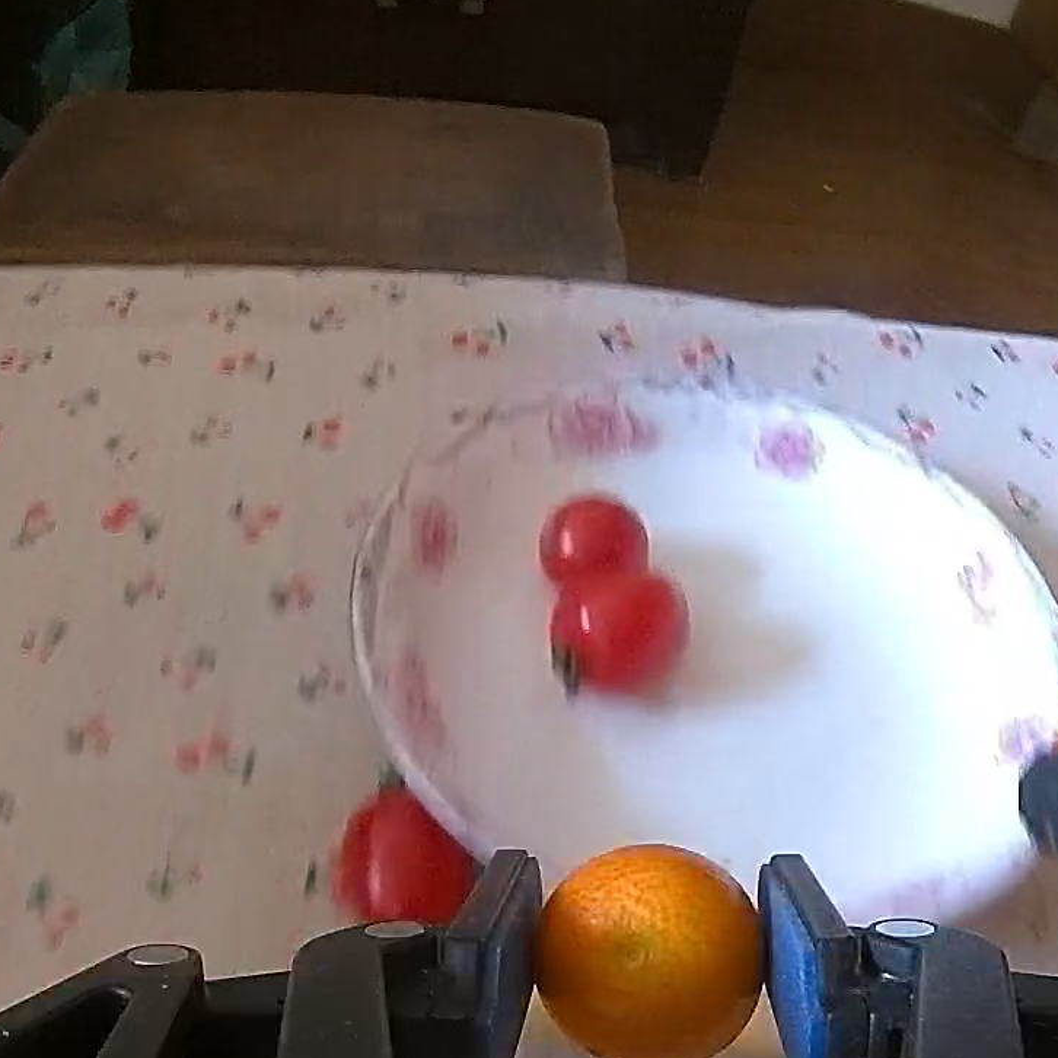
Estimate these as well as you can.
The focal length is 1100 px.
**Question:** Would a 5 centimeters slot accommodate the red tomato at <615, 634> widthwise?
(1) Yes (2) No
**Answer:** (1)

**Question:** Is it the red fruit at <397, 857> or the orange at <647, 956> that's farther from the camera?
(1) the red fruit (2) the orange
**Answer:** (1)

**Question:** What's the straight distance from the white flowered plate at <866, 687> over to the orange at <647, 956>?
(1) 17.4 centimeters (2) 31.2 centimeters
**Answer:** (1)

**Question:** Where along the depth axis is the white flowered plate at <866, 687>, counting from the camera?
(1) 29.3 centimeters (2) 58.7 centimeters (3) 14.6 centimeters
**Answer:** (1)

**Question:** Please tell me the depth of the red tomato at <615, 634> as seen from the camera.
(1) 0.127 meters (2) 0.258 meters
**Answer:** (2)

